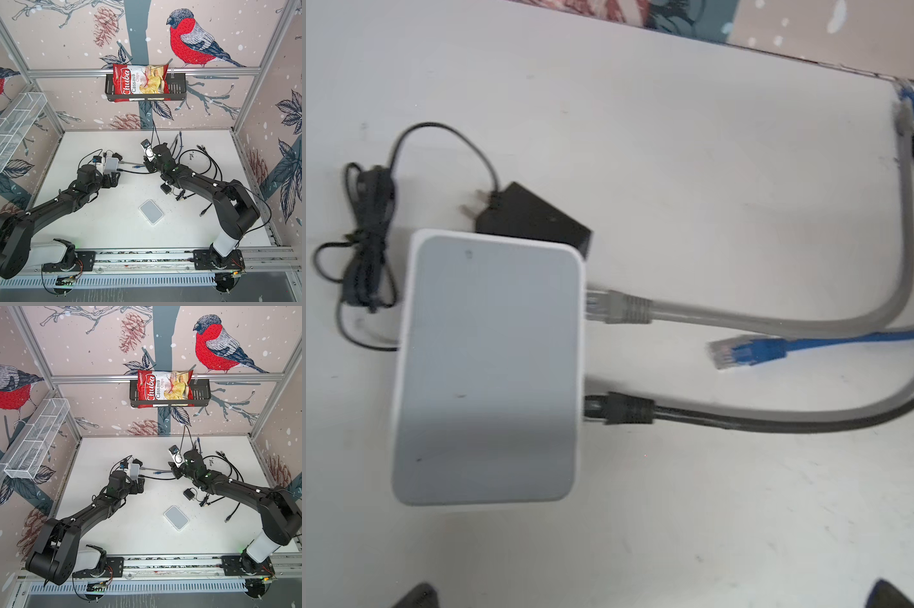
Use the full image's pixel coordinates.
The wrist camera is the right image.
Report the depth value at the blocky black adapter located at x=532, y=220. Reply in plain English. It's roughly 8.6 inches from the lens.
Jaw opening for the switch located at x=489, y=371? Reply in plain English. Best guess: 2.8 inches.
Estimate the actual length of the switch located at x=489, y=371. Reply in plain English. I make the switch located at x=489, y=371 about 3.9 inches.
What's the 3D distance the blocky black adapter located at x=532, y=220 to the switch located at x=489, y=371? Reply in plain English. It comes to 3.3 inches.
